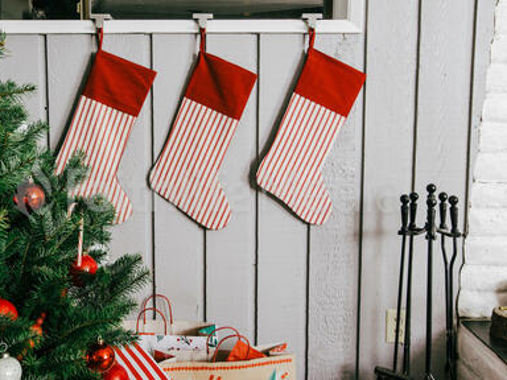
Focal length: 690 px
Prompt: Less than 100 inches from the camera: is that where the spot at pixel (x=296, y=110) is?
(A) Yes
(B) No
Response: A

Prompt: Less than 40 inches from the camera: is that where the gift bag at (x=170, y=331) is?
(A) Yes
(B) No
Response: B

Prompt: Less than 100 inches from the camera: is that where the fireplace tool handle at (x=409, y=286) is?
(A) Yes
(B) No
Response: A

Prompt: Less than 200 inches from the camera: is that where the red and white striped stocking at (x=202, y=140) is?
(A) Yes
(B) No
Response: A

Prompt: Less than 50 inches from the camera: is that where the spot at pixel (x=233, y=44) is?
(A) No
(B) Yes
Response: A

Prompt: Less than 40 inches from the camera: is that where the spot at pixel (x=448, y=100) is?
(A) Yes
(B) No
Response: B

